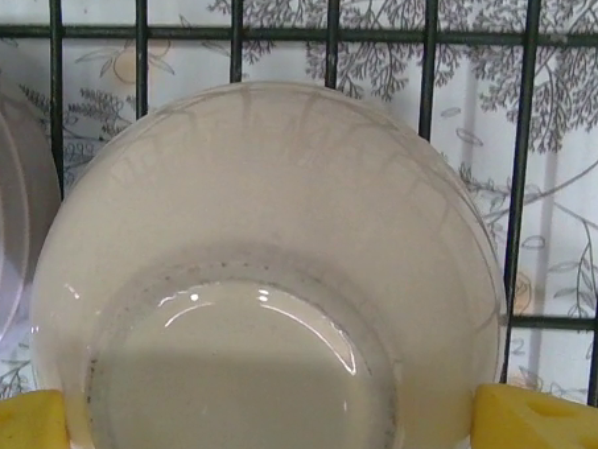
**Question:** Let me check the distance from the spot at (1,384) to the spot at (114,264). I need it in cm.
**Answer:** 13.0cm.

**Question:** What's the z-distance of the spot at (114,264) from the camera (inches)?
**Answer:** 3.4in.

